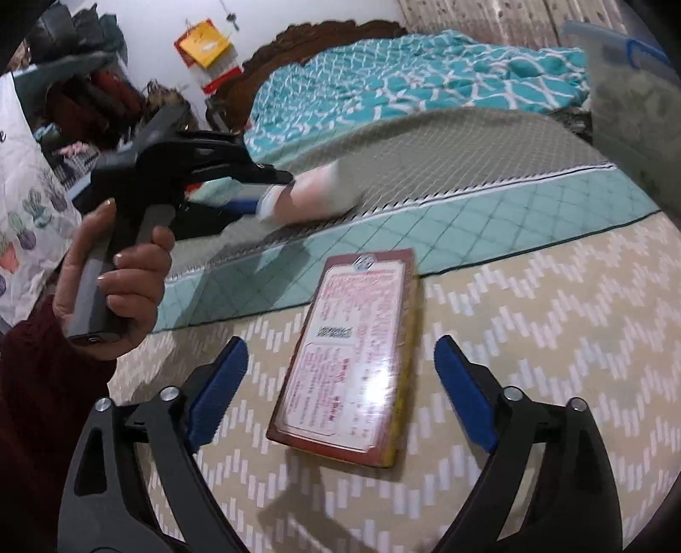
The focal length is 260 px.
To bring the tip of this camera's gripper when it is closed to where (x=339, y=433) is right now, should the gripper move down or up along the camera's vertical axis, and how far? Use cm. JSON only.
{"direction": "down", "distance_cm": 3.1}

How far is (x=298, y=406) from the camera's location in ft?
0.377

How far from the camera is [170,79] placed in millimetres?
1366

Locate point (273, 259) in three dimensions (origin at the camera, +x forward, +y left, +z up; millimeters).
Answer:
(245, 65, 15)

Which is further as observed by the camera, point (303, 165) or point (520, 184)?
point (303, 165)

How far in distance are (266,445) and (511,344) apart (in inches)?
5.86

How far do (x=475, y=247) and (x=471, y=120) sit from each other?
26.7cm

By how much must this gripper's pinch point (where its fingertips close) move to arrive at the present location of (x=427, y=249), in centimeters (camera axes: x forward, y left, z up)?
(5.3, -6.0, 5.5)

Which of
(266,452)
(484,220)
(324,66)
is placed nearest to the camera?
(266,452)

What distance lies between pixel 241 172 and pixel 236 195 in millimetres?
282

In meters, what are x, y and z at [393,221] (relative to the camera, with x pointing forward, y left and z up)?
(0.217, -0.044, 0.045)

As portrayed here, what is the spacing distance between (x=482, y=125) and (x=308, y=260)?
307 millimetres

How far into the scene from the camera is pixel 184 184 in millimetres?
167

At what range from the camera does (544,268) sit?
0.133m

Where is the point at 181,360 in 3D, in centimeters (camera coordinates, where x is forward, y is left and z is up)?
(19.7, 14.3, -7.7)

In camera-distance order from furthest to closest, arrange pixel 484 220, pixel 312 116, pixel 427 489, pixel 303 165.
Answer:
pixel 312 116 → pixel 303 165 → pixel 484 220 → pixel 427 489

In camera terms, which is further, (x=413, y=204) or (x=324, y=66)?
(x=324, y=66)

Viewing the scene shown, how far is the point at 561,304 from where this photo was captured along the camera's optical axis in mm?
113

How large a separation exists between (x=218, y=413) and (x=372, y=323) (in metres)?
0.084

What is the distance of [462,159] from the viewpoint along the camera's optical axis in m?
0.249

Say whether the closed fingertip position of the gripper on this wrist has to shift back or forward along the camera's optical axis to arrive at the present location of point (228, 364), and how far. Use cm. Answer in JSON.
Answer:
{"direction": "back", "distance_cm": 3.6}

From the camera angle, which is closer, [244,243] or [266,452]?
[266,452]

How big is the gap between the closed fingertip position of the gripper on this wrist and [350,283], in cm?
4.2

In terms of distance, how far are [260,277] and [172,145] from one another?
0.138m

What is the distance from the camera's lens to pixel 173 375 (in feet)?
0.620

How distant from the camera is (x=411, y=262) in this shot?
147 millimetres

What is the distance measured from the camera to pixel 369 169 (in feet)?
0.995
